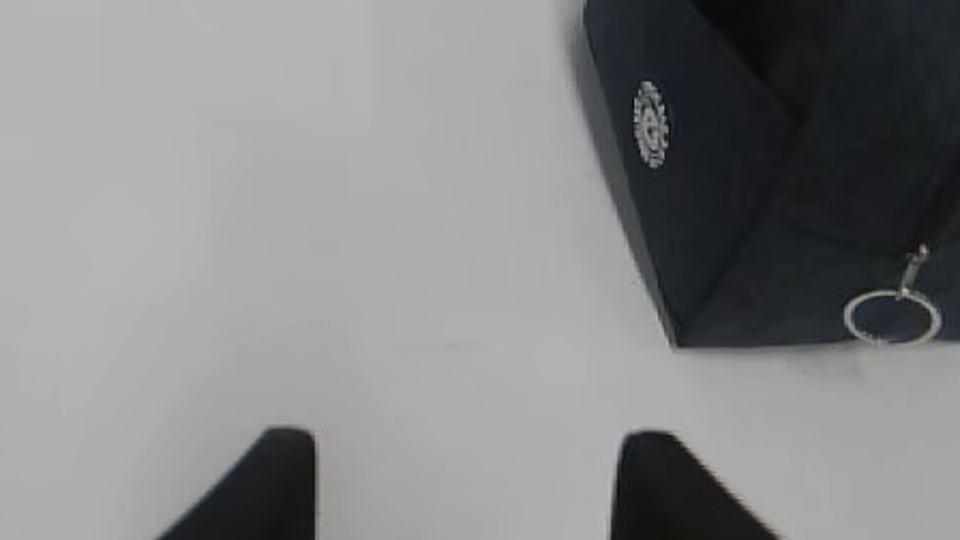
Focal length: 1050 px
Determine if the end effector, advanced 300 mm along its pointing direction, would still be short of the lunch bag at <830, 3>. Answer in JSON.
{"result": false}
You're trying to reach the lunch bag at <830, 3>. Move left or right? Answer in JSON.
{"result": "right"}
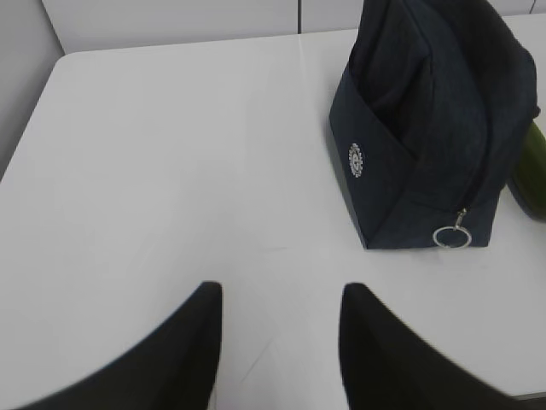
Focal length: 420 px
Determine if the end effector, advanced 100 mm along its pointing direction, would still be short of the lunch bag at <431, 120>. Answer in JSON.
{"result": true}
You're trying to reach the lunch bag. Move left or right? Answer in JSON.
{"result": "right"}
